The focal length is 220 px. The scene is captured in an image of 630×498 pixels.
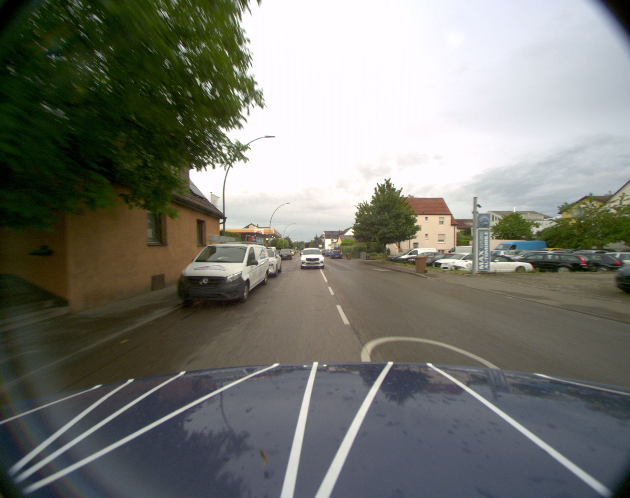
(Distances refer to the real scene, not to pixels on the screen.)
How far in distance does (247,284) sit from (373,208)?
20.8m

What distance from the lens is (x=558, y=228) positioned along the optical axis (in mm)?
24767

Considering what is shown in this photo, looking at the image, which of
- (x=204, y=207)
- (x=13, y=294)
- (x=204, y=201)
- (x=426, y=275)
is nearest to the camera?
(x=13, y=294)

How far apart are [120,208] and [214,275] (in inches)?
130

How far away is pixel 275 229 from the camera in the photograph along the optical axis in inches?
1967

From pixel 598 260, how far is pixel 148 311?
25625mm

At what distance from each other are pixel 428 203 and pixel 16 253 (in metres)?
44.4

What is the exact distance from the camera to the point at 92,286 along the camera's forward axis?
587 centimetres

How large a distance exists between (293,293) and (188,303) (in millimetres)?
3718

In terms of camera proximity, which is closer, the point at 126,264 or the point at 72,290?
the point at 72,290

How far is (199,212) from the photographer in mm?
11531

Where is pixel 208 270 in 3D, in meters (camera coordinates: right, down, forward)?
(-3.14, 0.55, 6.45)

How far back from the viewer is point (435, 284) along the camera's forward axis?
10877 mm

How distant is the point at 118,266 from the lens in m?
6.75

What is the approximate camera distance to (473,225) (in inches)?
494

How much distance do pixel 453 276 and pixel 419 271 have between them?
5.88ft

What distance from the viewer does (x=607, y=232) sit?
71.4ft

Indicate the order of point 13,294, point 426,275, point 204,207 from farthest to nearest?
point 426,275
point 204,207
point 13,294

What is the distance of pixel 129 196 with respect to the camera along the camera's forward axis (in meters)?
6.19

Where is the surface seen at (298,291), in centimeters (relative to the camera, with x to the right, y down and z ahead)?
(-72, 162, 901)

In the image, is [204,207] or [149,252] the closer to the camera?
[149,252]

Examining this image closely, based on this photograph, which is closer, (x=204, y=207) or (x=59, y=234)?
(x=59, y=234)

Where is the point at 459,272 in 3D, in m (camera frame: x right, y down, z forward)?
(9.25, 1.33, 14.25)
